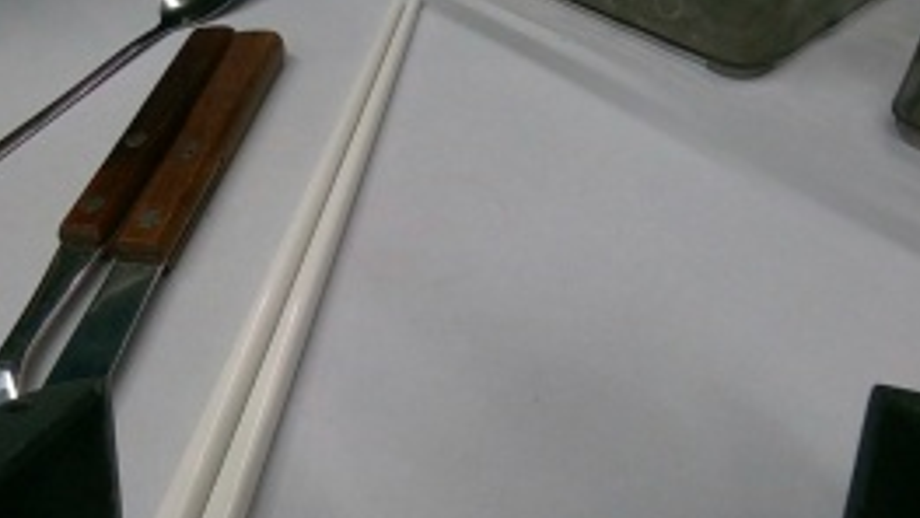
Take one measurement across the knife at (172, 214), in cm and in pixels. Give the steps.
Physical size ≈ 1.6 cm
Endpoints: (140, 197), (195, 226)
Apparent size = √((195 − 140)² + (226 − 197)²) = 62 px
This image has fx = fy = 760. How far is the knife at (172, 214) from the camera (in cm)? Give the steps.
Depth = focal length × physical size / apparent size = 760 × 1.6 / 62 = 19.6 cm
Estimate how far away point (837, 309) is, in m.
0.15
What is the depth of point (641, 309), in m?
0.16
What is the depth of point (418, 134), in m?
0.21
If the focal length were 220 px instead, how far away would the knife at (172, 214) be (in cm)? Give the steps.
Depth = focal length × physical size / apparent size = 220 × 1.6 / 62 = 5.7 cm
